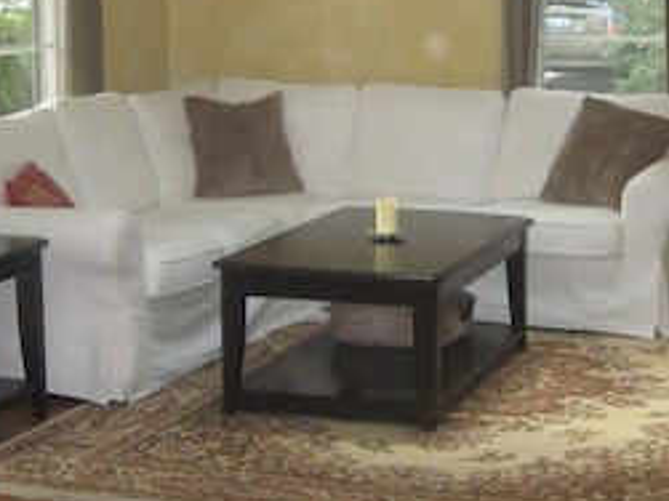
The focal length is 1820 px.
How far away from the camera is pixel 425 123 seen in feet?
24.8

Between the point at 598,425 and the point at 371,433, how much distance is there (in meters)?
0.70

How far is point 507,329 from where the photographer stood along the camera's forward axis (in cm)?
654

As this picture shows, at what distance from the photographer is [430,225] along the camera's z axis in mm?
6320

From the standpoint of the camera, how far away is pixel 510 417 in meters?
5.69

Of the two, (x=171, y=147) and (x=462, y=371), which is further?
(x=171, y=147)

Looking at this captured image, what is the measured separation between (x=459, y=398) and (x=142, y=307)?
107 cm

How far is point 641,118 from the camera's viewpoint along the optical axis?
7.09 meters

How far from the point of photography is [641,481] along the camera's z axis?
5.04 m

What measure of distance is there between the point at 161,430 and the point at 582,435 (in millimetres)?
1280

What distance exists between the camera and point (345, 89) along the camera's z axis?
7.75 meters

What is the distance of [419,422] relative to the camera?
5.53 m

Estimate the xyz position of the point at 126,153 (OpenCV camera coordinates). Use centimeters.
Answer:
(-80, -38, 702)

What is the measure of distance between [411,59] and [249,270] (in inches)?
105

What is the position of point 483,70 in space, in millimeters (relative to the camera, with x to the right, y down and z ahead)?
(654, -788, 7920)

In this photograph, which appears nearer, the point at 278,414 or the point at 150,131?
the point at 278,414

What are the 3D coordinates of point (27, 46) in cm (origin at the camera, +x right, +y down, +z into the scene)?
(-122, -81, 727)

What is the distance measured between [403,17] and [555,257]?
1666 millimetres

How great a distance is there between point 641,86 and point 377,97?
114 centimetres

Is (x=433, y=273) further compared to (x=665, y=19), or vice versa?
(x=665, y=19)

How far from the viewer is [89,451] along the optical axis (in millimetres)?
5357
